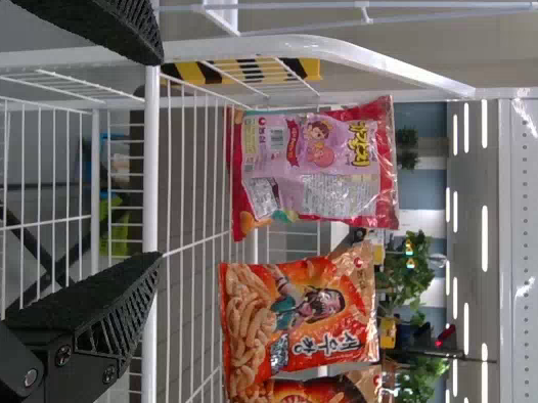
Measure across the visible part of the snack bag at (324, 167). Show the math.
True size ≈ 21.3 cm
Edge pixels: (232, 174), (396, 162)
Size in the image = sqrt((396 - 232)^2 + (174 - 162)^2) = 164 px
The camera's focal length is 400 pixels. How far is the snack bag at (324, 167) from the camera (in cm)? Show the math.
Distance from the camera = focal length * true size / size in the image = 400 * 21.3 / 164 = 52.0 cm
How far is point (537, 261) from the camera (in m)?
0.52
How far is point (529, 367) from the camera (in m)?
0.51
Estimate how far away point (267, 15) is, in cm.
168.3
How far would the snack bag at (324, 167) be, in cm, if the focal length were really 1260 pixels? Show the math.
Distance from the camera = focal length * true size / size in the image = 1260 * 21.3 / 164 = 163.6 cm
